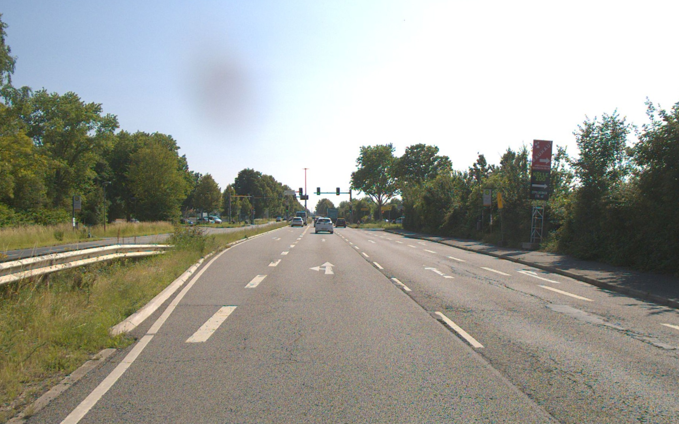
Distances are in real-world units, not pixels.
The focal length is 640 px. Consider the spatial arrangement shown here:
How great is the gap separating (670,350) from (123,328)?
7236 millimetres

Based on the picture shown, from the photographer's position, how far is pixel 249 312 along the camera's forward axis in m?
10.7

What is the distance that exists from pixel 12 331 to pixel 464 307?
290 inches

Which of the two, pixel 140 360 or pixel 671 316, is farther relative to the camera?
pixel 671 316

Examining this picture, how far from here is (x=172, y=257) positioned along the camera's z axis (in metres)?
18.5

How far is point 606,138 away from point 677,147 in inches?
331

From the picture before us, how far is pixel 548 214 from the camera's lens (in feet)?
111

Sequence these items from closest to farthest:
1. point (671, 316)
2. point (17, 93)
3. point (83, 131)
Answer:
point (671, 316) < point (17, 93) < point (83, 131)

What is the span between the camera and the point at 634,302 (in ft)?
43.9

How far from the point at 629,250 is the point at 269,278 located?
41.4 feet

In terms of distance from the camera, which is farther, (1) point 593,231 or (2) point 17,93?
(2) point 17,93

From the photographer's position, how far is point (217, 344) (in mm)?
8136

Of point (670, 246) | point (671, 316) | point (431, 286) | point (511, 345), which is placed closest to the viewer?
point (511, 345)

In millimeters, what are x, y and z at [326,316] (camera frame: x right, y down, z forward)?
(-222, 1623, 10431)

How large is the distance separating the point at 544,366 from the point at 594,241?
19518 mm

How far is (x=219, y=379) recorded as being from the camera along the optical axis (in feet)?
21.2

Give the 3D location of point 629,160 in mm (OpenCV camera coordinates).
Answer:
(9481, -1618, 20873)

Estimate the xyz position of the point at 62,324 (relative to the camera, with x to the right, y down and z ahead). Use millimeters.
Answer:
(-3630, 1403, 8339)

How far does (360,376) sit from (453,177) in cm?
5855

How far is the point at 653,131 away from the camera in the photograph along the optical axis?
1872 centimetres

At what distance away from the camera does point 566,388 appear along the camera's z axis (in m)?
6.06

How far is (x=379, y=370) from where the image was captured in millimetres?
6848

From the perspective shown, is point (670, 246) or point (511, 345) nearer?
point (511, 345)
